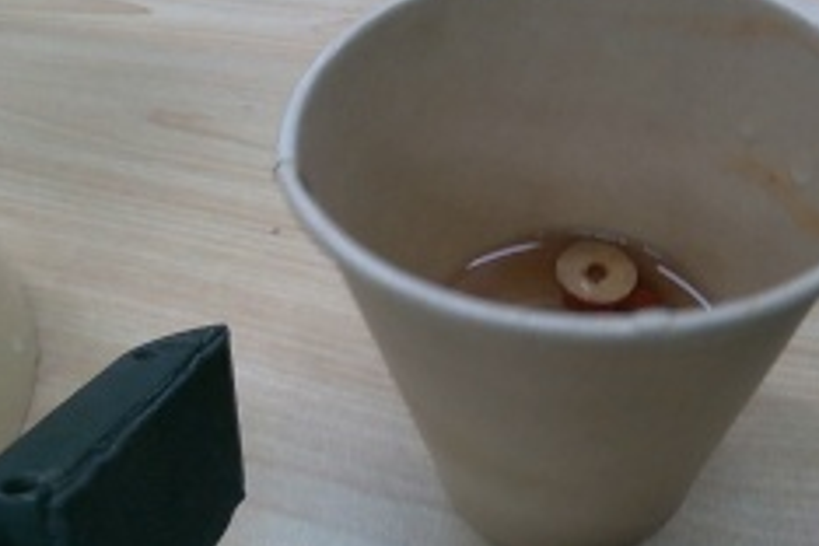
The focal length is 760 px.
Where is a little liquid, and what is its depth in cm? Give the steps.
Pixel: (565, 271)
Opposite edges: (460, 271), (680, 271)
Apparent span = 680 − 460 = 220 px
Actual span ≈ 4.6 cm
Depth = focal length × actual span / apparent span = 760 × 4.6 / 220 = 15.9 cm
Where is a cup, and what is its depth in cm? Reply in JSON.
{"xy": [593, 92], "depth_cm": 14.0}
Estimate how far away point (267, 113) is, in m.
0.229
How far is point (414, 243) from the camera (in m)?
0.142
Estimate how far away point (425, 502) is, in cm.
15.0
